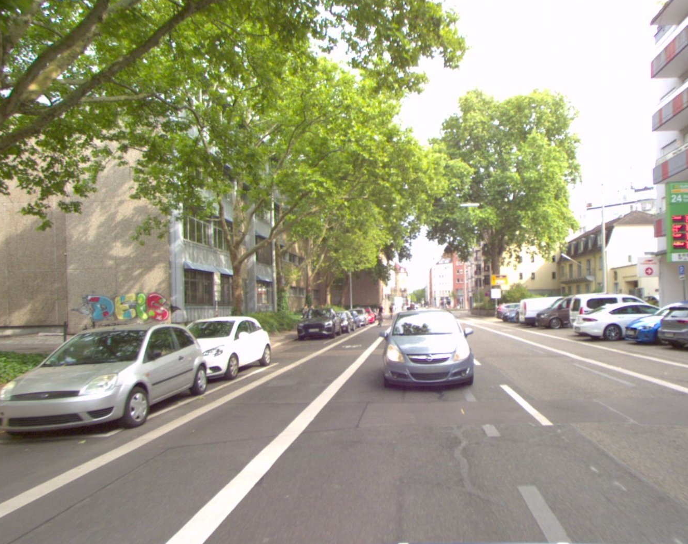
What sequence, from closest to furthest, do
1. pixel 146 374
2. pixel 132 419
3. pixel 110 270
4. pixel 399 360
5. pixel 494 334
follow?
1. pixel 132 419
2. pixel 146 374
3. pixel 399 360
4. pixel 494 334
5. pixel 110 270

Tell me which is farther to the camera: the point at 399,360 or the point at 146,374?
the point at 399,360

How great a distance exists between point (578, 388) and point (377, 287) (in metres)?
67.1

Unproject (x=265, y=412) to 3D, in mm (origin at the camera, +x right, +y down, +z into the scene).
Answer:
(-1245, 2338, 7885)

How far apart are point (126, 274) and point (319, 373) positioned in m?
19.7

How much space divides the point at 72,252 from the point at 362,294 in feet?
165

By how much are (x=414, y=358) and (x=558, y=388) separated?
2.76 meters

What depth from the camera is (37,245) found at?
2912cm

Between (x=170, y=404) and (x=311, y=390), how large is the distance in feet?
8.83

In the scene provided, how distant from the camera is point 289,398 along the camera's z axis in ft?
29.4

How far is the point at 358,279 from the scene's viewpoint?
75.8m

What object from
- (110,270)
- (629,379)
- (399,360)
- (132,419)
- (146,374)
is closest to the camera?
(132,419)

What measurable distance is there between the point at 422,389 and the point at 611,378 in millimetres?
4129

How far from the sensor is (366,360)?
14.4 m

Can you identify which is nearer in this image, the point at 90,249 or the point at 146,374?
the point at 146,374

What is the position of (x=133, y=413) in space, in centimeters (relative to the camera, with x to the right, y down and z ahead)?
(-295, 205, 708)

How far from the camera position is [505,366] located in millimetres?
11371

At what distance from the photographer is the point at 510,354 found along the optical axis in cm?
1406

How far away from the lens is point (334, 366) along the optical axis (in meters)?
13.5

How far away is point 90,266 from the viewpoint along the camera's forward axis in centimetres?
2858

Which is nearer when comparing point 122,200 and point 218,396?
point 218,396

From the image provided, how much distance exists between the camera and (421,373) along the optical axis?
8473mm

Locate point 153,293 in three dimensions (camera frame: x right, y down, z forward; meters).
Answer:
(-10.34, 1.35, 27.92)
